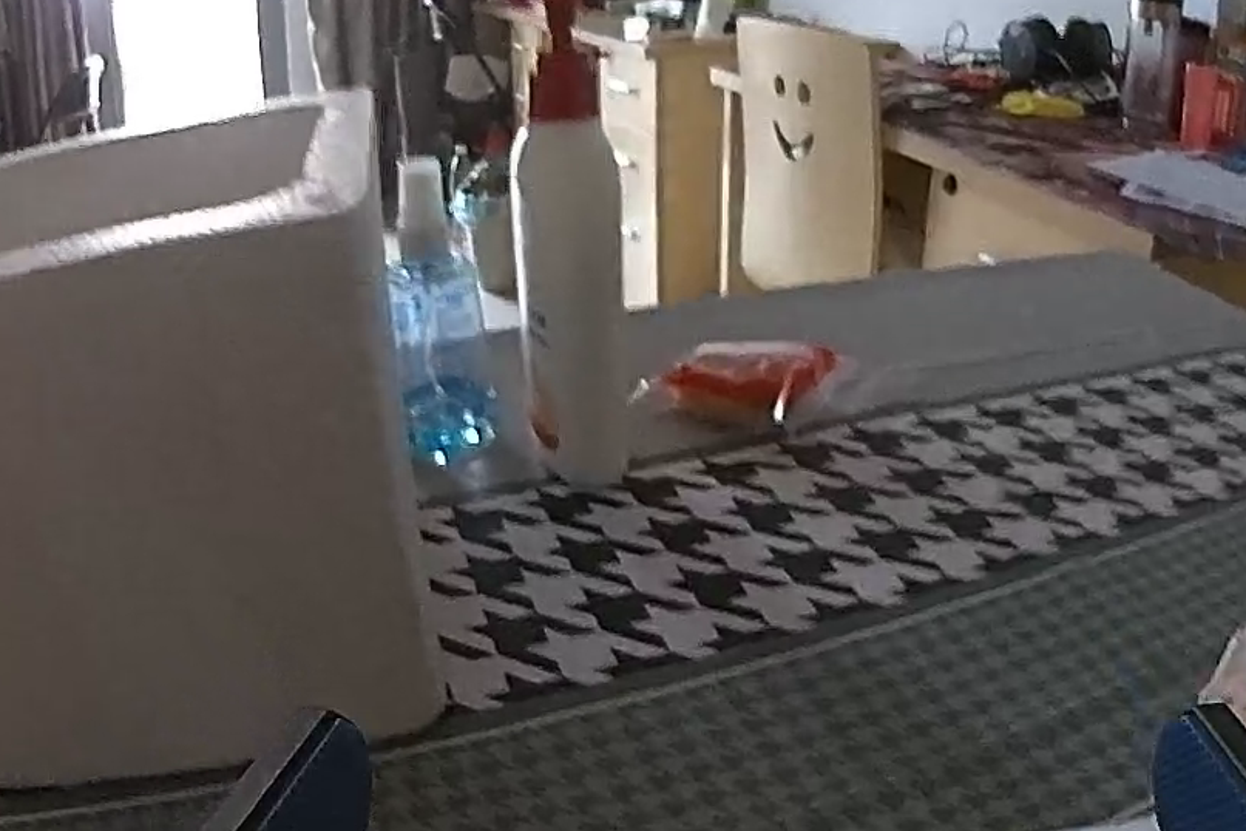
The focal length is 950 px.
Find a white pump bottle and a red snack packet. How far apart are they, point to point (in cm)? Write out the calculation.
White pump bottle: pixel (572, 305), depth ≈ 34.9 cm
Red snack packet: pixel (746, 382), depth ≈ 42.7 cm
Gap in the image plane ≈ 6.9 cm
Depth gap = 42.7 − 34.9 = 7.8 cm
Distance = √(gap in the image plane² + depth gap²) = √(6.9² + 7.8²) = 10.4 cm
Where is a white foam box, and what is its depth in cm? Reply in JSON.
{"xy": [136, 428], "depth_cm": 18.6}
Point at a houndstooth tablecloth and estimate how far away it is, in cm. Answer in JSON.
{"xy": [692, 598], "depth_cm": 32.9}
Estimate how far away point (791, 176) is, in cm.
128.3
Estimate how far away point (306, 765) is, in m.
0.09
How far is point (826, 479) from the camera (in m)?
0.40
